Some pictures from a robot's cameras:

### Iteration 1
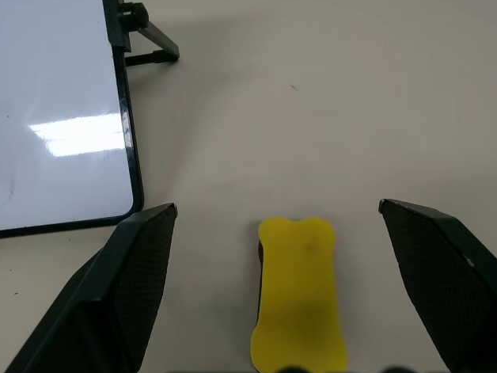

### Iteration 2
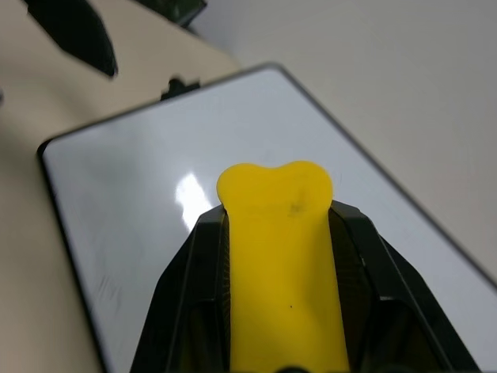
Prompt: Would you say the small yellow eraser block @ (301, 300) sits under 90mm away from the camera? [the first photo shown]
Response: no

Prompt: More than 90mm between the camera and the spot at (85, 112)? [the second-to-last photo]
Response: yes

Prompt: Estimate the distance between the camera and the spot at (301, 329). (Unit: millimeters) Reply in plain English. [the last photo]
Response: It's roughly 74mm from the lens.

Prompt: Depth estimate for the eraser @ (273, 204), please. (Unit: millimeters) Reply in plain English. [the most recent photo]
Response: Depth: 93mm.

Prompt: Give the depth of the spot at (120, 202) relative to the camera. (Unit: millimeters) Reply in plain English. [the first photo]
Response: 141mm or so.

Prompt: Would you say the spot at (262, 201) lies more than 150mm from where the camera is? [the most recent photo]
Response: no

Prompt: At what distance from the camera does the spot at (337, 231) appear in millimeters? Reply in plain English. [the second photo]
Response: Its depth is about 81mm.

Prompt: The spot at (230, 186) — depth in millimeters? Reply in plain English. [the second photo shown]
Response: The depth is 97mm.

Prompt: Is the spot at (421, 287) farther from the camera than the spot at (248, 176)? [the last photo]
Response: no

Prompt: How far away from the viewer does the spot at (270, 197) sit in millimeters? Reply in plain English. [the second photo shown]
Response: Its depth is about 94mm.

